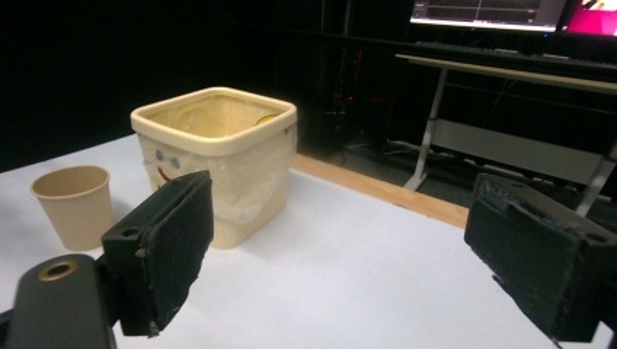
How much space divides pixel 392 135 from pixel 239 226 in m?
2.050

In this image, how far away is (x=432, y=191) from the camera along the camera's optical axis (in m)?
1.871

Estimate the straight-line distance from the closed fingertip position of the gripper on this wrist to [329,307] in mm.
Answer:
250

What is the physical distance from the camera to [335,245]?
409 mm

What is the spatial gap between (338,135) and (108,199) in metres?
2.177

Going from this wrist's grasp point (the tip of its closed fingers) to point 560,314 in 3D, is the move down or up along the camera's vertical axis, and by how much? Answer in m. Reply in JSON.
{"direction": "down", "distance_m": 0.022}

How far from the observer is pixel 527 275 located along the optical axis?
0.071m

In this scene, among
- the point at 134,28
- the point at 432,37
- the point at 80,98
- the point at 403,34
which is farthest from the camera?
the point at 403,34

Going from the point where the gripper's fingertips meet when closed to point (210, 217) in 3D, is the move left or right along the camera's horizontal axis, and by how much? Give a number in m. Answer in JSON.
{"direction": "left", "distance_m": 0.036}

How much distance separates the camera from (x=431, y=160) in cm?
223.5

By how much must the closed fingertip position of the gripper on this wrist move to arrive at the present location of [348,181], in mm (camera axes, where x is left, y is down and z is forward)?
(-68, 7, 492)

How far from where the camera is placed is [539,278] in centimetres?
6.8

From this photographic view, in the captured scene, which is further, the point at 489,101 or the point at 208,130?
the point at 489,101

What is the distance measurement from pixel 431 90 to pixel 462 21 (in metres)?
0.555

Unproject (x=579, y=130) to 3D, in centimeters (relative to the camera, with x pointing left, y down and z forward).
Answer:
(-144.1, -23.3, 166.3)

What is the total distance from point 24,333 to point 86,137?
0.910 metres

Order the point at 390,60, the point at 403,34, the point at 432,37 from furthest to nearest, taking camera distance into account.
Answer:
the point at 390,60, the point at 403,34, the point at 432,37

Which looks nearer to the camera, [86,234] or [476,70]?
[86,234]

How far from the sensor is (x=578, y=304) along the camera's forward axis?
0.062 meters

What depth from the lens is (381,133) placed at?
7.505 feet

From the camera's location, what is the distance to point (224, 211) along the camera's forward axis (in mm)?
356

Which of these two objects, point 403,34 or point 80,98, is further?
point 403,34

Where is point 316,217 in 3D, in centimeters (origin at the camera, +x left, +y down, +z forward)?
(-1.2, 6.3, 46.0)

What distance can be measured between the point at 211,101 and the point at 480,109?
1817 mm

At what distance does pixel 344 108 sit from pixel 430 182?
0.832 meters

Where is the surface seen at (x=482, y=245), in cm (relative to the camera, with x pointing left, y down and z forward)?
(-4.7, 1.9, 8.5)

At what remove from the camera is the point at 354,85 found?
226.2 cm
